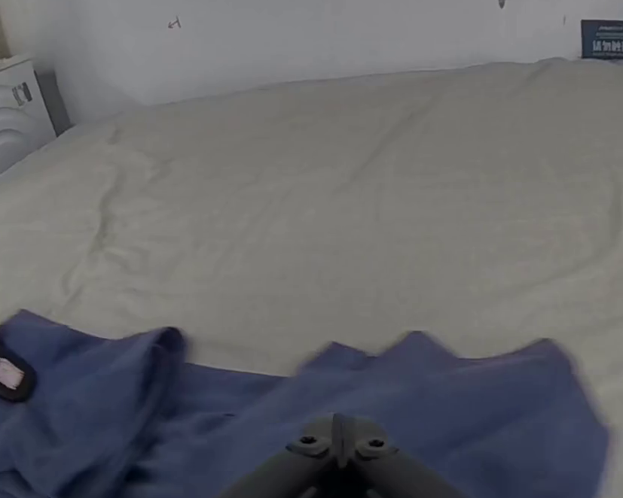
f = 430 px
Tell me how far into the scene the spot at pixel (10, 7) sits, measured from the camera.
Close to 131 centimeters.
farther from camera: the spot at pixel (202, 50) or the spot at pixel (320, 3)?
The spot at pixel (202, 50), it's more distant.
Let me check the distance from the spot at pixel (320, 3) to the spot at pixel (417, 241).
My estimate is 96 centimeters.
